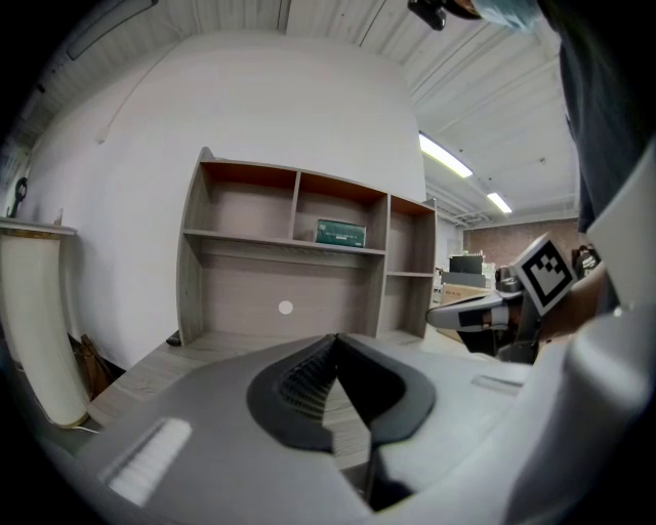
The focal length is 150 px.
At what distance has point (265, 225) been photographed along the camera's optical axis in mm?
511

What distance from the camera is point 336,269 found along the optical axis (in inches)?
22.87

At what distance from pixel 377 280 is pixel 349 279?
11.8 cm

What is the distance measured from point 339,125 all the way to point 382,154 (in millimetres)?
248

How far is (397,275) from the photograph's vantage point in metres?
0.508

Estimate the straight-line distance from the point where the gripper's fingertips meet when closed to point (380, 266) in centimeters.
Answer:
43.5

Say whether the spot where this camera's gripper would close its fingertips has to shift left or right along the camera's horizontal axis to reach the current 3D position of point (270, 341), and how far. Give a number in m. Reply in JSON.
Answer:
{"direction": "left", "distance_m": 0.213}

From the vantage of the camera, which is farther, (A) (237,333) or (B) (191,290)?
(A) (237,333)

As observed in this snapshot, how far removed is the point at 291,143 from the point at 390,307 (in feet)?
2.680

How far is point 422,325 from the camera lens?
22.68 inches

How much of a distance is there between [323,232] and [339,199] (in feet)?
0.684

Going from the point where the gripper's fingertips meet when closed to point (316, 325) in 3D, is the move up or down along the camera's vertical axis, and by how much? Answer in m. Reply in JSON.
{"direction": "down", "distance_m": 0.196}

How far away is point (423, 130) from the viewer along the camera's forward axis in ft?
5.033

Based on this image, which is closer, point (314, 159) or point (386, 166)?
point (314, 159)

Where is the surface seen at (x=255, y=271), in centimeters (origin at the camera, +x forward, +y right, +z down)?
(50.1, -25.5, 3.7)

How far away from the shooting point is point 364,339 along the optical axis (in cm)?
9.8

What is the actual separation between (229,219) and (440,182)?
368.0 centimetres

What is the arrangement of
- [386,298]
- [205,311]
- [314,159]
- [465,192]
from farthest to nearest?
[465,192]
[386,298]
[314,159]
[205,311]

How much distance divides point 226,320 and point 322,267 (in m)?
0.403

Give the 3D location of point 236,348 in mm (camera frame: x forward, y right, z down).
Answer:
(395, -288, 270)

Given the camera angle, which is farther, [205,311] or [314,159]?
[314,159]

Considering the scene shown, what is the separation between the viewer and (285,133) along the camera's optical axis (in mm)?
523

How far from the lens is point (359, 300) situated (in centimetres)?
60.9

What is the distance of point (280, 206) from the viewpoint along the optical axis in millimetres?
523

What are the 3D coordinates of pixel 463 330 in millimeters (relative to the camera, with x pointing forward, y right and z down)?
(148, 168, 88)

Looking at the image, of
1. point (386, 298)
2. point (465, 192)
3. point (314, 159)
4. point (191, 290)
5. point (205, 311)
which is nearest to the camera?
point (191, 290)

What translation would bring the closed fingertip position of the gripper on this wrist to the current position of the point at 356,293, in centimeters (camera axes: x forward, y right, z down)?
(49.5, 9.7, 8.1)
